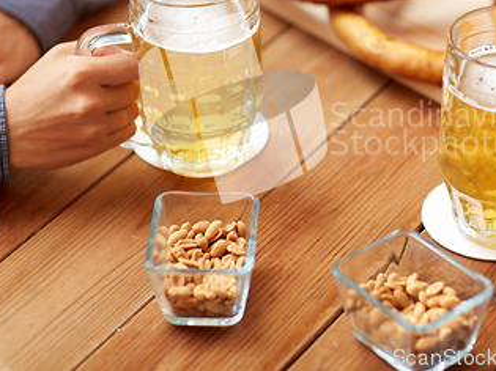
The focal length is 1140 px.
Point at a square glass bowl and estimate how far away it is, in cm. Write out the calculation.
Pixel: (202, 255)
Opposite edges: (196, 324), (208, 194)
Size in pixels = √((208 − 196)² + (324 − 194)²) = 131 px
Physical size ≈ 7.9 cm
Depth = focal length × physical size ÷ size in pixels = 1140 × 7.9 ÷ 131 = 68.7 cm
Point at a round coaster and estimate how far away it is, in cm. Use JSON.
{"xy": [471, 249], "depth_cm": 72.7}
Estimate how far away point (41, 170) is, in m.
0.808
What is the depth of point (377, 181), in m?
0.787
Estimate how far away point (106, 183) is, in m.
0.797
